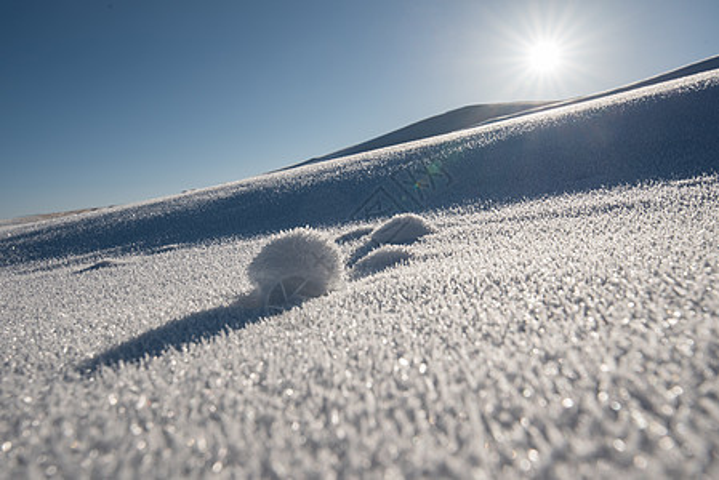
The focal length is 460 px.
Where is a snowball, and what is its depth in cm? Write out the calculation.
Position in the image: (295, 268)
Edges: (253, 282), (340, 253)
Apparent size = √((340 - 253)² + (282 - 253)²) = 92 px
Physical size ≈ 9.0 cm
Depth = focal length · physical size / apparent size = 460 · 9.0 / 92 = 45.0 cm
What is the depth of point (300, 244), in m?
0.465
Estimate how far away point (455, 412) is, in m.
0.219
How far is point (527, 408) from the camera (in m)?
0.214
